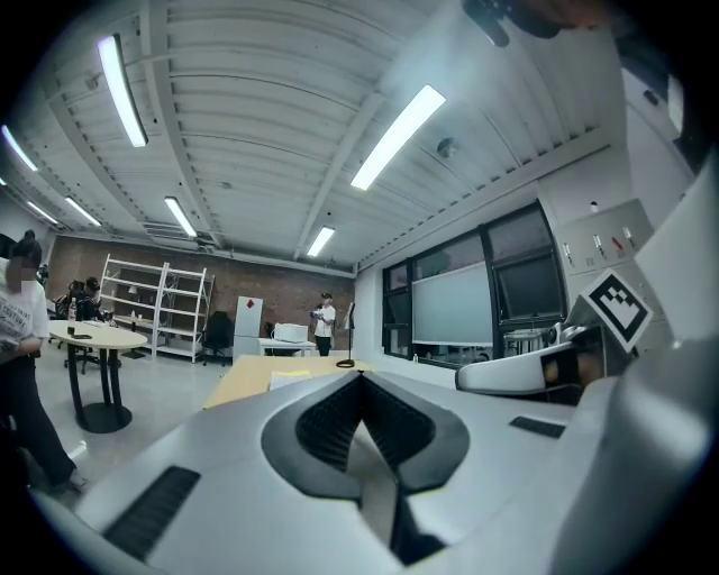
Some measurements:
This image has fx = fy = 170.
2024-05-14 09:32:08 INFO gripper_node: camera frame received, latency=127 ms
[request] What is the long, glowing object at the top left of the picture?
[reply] It is a ceiling light.
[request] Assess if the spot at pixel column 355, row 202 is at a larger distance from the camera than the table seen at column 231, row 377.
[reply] Yes.
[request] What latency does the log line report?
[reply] 127 ms
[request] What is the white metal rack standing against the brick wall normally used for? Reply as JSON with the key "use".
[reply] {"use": "storing items on shelves"}
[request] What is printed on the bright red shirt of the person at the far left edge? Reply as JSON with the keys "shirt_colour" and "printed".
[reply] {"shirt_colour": "white, not red", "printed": "dark lettering"}
